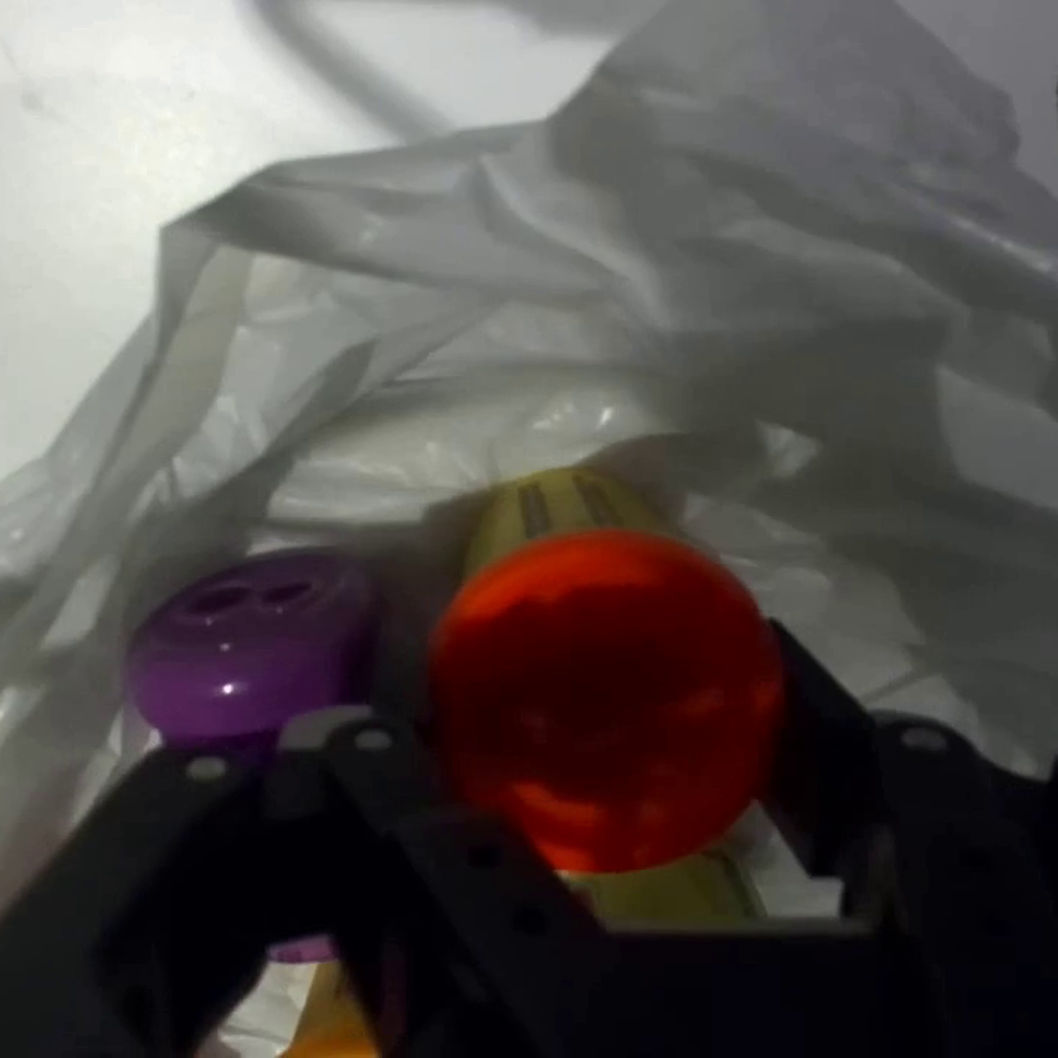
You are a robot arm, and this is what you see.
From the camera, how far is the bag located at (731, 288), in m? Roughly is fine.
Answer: 0.12m
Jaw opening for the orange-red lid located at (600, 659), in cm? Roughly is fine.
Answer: 5cm
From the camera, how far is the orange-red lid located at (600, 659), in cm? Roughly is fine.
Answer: 14cm
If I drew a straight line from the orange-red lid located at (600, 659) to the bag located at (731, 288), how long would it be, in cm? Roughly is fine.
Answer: 5cm
